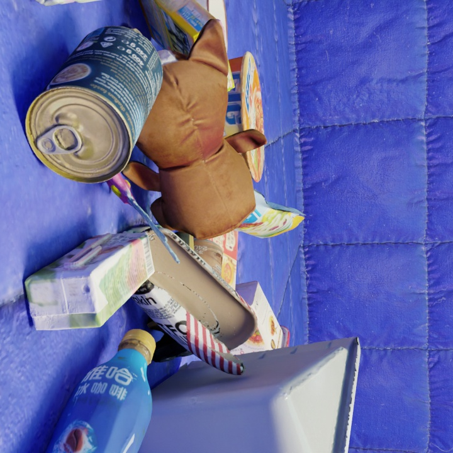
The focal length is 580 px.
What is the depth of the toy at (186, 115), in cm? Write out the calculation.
Edges: (221, 26), (152, 213)
True size across the line of sight ≈ 19.2 cm
Apparent size = sqrt((221 - 152)^2 + (213 - 26)^2) = 199 px
Distance from the camera = focal length * true size / apparent size = 580 * 19.2 / 199 = 56.0 cm
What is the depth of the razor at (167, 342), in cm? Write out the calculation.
Edges: (175, 232), (170, 360)
True size across the line of sight ≈ 14.5 cm
Apparent size = sqrt((175 - 170)^2 + (360 - 232)^2) = 128 px
Distance from the camera = focal length * true size / apparent size = 580 * 14.5 / 128 = 65.7 cm
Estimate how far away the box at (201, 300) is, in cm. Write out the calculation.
Edges: (130, 230), (236, 346)
True size across the line of sight ≈ 15.3 cm
Apparent size = sqrt((236 - 130)^2 + (346 - 230)^2) = 157 px
Distance from the camera = focal length * true size / apparent size = 580 * 15.3 / 157 = 56.5 cm
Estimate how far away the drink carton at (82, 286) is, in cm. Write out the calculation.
Edges: (33, 321), (149, 247)
True size across the line of sight ≈ 10.5 cm
Apparent size = sqrt((149 - 33)^2 + (321 - 247)^2) = 138 px
Distance from the camera = focal length * true size / apparent size = 580 * 10.5 / 138 = 44.1 cm
